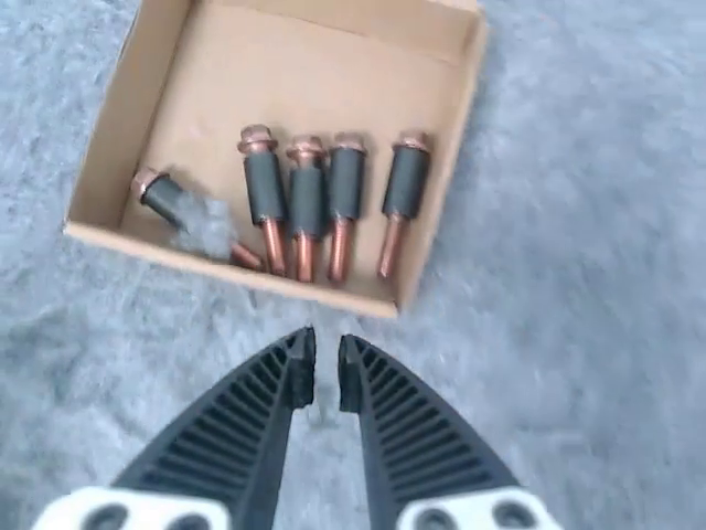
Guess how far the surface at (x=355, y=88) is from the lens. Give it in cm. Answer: 26.9 cm
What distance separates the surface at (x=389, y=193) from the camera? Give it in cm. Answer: 24.6 cm
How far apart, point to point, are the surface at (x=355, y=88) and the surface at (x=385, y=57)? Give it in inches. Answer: 0.9 in
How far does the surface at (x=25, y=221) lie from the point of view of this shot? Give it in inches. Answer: 10.2 in
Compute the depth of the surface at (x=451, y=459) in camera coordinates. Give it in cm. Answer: 8.6 cm
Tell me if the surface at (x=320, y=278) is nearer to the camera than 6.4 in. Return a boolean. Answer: false
